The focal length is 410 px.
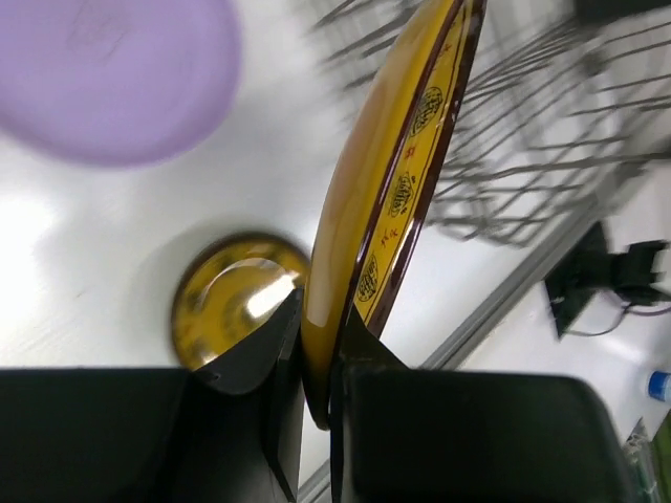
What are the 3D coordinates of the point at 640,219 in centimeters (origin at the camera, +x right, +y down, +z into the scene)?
(58.2, -6.9, 77.8)

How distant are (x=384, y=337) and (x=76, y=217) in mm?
331

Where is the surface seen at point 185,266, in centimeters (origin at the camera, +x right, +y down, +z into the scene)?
(-12.9, 1.0, 35.3)

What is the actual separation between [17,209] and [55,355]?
0.11 meters

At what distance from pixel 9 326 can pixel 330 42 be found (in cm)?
36.5

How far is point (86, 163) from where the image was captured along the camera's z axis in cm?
28.4

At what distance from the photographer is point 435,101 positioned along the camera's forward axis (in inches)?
7.09

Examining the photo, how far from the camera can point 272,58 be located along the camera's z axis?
0.37m

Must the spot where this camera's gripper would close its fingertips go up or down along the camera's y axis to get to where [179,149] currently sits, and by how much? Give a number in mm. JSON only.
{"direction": "up", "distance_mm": 98}

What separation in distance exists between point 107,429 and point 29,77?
33.6 centimetres

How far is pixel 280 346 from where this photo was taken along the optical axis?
94 mm

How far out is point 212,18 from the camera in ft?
1.07

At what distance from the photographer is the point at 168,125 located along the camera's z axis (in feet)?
1.06

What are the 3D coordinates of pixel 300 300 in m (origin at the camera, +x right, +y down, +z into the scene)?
(-0.011, 0.014, 0.133)

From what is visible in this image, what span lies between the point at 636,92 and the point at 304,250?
0.69m

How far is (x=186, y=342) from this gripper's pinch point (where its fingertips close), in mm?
228

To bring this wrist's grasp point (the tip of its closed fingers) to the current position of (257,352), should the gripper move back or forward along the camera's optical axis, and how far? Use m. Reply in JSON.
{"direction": "back", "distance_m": 0.060}

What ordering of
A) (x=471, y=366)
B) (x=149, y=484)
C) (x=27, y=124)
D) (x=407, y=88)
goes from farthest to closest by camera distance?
(x=471, y=366) > (x=27, y=124) > (x=407, y=88) > (x=149, y=484)

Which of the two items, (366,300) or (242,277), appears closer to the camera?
(366,300)

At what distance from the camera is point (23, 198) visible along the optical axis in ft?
0.95

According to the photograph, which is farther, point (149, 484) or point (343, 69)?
point (343, 69)

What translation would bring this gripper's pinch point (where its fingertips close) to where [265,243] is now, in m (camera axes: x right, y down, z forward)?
(-0.057, -0.027, 0.226)

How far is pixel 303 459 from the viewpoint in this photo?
1.441ft

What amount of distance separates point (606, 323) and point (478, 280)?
0.38m

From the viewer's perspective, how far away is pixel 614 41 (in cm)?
69.2

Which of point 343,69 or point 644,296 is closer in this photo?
point 343,69

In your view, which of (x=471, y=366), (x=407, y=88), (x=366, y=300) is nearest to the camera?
(x=407, y=88)
